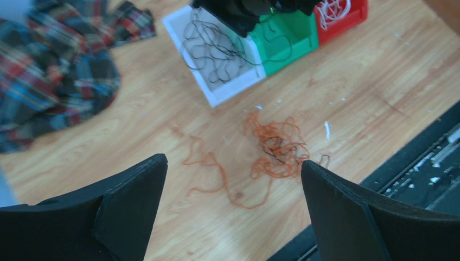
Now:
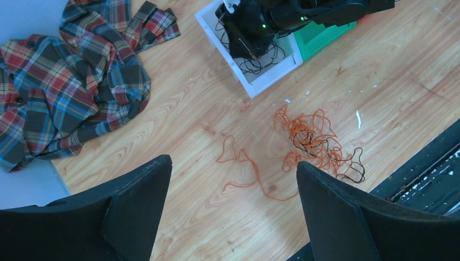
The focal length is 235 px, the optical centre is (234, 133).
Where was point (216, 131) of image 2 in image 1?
[185, 133]
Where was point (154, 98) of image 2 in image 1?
[122, 95]
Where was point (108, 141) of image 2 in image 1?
[66, 137]
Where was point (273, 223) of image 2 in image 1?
[237, 233]
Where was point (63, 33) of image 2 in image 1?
[29, 20]
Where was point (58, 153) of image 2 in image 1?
[3, 147]
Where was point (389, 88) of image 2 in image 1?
[356, 102]
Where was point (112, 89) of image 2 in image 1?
[76, 81]
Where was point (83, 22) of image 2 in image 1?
[54, 12]
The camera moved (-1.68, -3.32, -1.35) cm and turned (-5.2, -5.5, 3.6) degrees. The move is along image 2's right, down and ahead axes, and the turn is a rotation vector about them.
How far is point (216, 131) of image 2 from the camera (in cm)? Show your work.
Same point in image 1: (185, 133)
Lens distortion: small
With the camera's turn undone = (185, 133) rotated by (5.2, 5.5, -3.6) degrees = (207, 114)
Parallax in y = 114 - 131 = -17 px
Pixels from centre = 114 - 133 = -19 px
Depth = (focal length * move down - pixels from centre * move ahead) / parallax = (235 * (-3.32) - (-19) * (-1.35)) / (-17) = (-780.2 - 25.65) / (-17) = -805.85 / (-17) = 47.4 cm
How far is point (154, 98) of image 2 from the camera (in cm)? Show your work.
Same point in image 1: (122, 95)
Lens distortion: small
With the camera's turn undone = (122, 95) rotated by (5.2, 5.5, -3.6) degrees = (144, 81)
Parallax in y = 81 - 98 = -17 px
Pixels from centre = 81 - 133 = -52 px
Depth = (focal length * move down - pixels from centre * move ahead) / parallax = (235 * (-3.32) - (-52) * (-1.35)) / (-17) = (-780.2 - 70.2) / (-17) = -850.4 / (-17) = 50.0 cm
